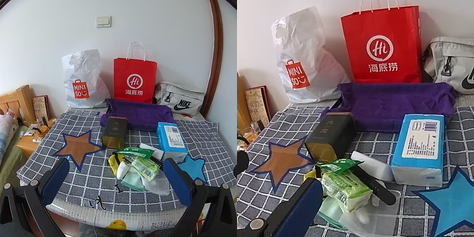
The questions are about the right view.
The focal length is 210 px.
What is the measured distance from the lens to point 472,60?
52.9 centimetres

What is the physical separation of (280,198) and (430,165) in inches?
12.60

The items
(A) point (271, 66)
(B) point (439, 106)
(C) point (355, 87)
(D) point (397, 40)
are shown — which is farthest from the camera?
(A) point (271, 66)

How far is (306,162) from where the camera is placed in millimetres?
497

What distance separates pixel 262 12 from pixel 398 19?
25.56 inches

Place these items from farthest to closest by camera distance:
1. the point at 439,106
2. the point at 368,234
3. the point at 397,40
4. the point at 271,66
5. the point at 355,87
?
the point at 271,66 → the point at 355,87 → the point at 397,40 → the point at 439,106 → the point at 368,234

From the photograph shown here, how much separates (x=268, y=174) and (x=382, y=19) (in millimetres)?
528

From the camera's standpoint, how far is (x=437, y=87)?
1.971 feet

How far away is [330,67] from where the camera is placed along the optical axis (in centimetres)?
67.8

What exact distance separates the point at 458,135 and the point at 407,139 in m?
0.146

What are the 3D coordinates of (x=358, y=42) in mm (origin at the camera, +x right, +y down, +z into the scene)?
(1, -240, 637)

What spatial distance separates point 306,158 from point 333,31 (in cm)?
50.2

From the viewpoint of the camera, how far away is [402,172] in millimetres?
354

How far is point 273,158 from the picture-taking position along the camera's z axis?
1.768 ft

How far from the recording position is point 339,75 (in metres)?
0.711

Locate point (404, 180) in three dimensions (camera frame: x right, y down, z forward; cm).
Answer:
(8.7, 11.4, 36.5)

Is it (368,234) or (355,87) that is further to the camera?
(355,87)

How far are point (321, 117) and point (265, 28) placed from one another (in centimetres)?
58.5

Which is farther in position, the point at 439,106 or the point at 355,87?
the point at 355,87

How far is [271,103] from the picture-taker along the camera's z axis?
1.084 meters

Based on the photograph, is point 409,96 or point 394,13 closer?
point 394,13

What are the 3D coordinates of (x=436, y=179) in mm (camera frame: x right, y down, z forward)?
(141, 110, 339)

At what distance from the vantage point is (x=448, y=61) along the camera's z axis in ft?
1.874
